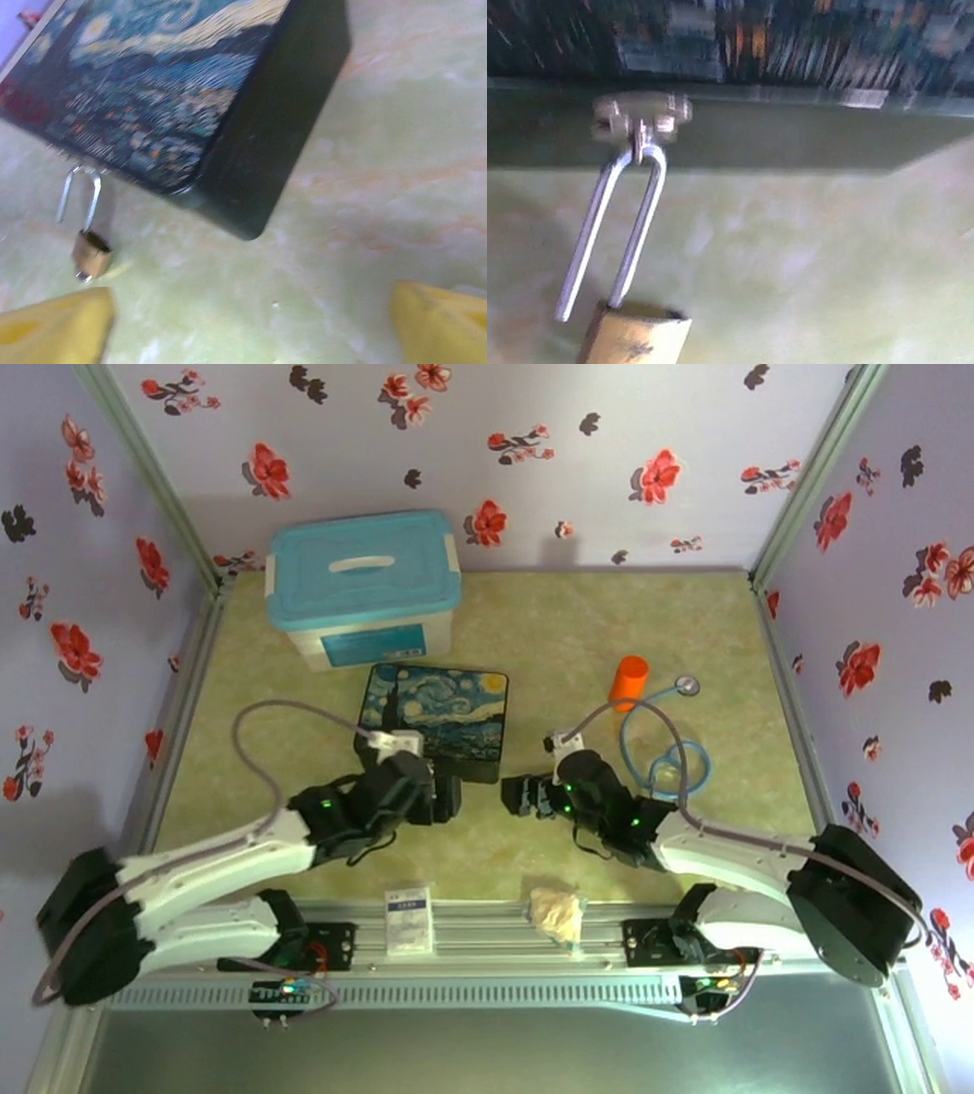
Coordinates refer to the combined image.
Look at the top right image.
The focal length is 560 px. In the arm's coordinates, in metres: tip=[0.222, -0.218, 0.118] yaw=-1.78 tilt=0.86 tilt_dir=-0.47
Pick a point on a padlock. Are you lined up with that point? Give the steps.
Padlock: at (632, 350)
Going straight down, the gripper lands at: (646, 324)
Offset right in the image ≈ -0.003 m
Offset up in the image ≈ -0.008 m
Image right, in the arm's axes = (cos(yaw), sin(yaw)) = (cos(-1.78), sin(-1.78)) = (-0.208, -0.978)
Image up, in the arm's axes = (-sin(yaw), cos(yaw)) = (0.978, -0.208)
Move = offset right × image right + offset up × image up = -0.003 × (-0.208, -0.978) + (-0.008) × (0.978, -0.208) = (-0.007, 0.005) m
Target = tip + move = (0.222, -0.218) + (-0.007, 0.005) = (0.215, -0.213) m
Distance to move = √((-0.007)² + 0.005²) = 0.009 m
Lined up (within 0.02 m)? 0.009 < 0.02, so yes
